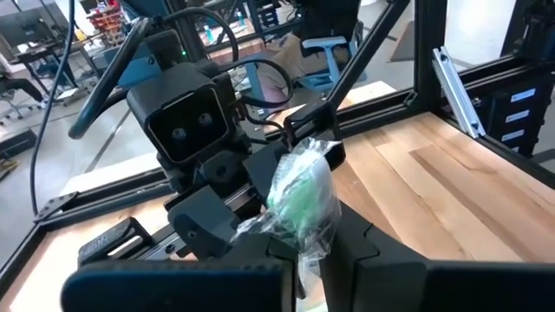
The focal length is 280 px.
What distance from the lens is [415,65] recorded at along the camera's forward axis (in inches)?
18.26

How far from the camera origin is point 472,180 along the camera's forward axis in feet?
1.158

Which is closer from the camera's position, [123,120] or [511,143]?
[511,143]

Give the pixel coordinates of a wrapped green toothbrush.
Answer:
(300, 198)

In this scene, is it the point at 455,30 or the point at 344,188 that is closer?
the point at 344,188

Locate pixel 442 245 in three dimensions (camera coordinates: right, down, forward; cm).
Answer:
(17.3, 9.3, 29.5)

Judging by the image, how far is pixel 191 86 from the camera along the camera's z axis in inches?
6.57

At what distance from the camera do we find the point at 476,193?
336mm

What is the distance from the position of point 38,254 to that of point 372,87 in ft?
2.301

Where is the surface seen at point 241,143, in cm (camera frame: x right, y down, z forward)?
(-2.6, -1.0, 19.2)

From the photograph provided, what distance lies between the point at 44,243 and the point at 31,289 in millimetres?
103

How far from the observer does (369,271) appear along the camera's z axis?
5.3cm

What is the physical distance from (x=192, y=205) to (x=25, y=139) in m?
4.295

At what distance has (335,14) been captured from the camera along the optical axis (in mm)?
1522

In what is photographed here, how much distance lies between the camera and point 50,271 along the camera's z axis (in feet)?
1.359

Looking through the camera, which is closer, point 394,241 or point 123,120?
point 394,241

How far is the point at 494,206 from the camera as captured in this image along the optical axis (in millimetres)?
315

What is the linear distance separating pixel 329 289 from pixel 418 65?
1.572 feet
